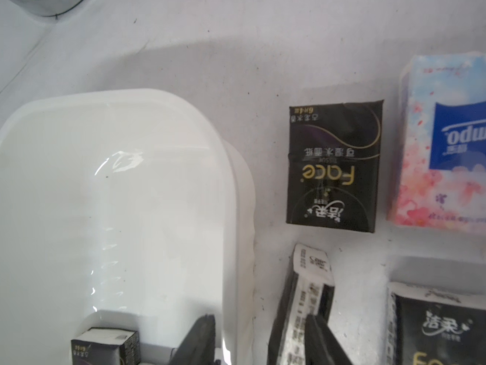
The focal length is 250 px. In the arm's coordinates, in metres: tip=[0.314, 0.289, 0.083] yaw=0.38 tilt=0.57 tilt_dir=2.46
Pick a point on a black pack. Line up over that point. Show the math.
Black pack: pixel (301, 303)
Spot straight below the gripper: (280, 299)
Error right in the picture ≈ 0.011 m
Error up in the picture ≈ 0.001 m
Picture right, in the arm's axes = (cos(yaw), sin(yaw)) = (cos(0.38), sin(0.38)) = (0.929, 0.371)
Picture up, in the arm's axes = (-sin(yaw), cos(yaw)) = (-0.371, 0.929)
Move = error right × picture right + error up × picture up = 0.011 × (0.929, 0.371) + 0.001 × (-0.371, 0.929) = (0.010, 0.005) m
Target = tip + move = (0.314, 0.289) + (0.010, 0.005) = (0.324, 0.294) m
Distance to move = √(0.010² + 0.005²) = 0.011 m
Lined up before the move (within 0.02 m)? 0.011 < 0.02, so yes
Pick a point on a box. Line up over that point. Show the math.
Box: pixel (87, 196)
Spot straight below the gripper: (280, 299)
Error right in the picture ≈ -0.168 m
Error up in the picture ≈ 0.047 m
Picture right, in the arm's axes = (cos(yaw), sin(yaw)) = (cos(0.38), sin(0.38)) = (0.929, 0.371)
Picture up, in the arm's axes = (-sin(yaw), cos(yaw)) = (-0.371, 0.929)
Move = error right × picture right + error up × picture up = -0.168 × (0.929, 0.371) + 0.047 × (-0.371, 0.929) = (-0.174, -0.019) m
Target = tip + move = (0.314, 0.289) + (-0.174, -0.019) = (0.140, 0.270) m
Distance to move = √((-0.174)² + (-0.019)²) = 0.175 m
Lined up before the move (within 0.02 m)? 0.175 ≥ 0.02, so no
